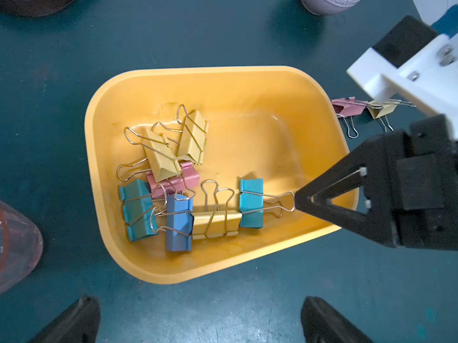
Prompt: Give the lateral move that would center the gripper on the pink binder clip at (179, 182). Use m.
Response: 0.02 m to the left

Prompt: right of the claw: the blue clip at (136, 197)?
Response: no

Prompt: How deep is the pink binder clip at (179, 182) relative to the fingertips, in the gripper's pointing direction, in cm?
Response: around 13 cm

